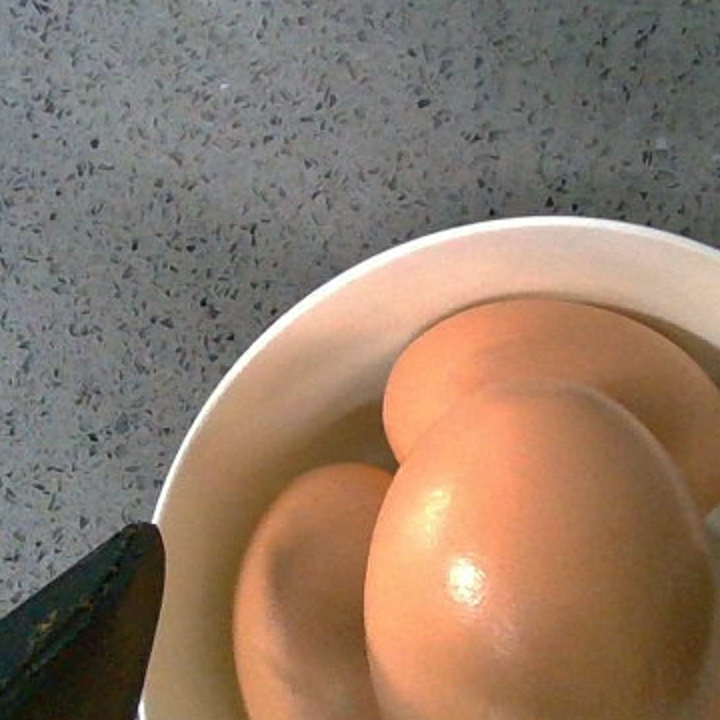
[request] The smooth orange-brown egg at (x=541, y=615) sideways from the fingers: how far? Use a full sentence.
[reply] The left-right offset of the smooth orange-brown egg at (x=541, y=615) with respect to the end effector is 0.6 cm right.
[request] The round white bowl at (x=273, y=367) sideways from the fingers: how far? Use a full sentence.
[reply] The left-right offset of the round white bowl at (x=273, y=367) with respect to the end effector is 2.9 cm left.
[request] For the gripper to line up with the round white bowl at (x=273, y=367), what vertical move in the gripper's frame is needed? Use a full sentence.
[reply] To line the gripper up with the round white bowl at (x=273, y=367) in its own frame, it must move 0.9 cm up.
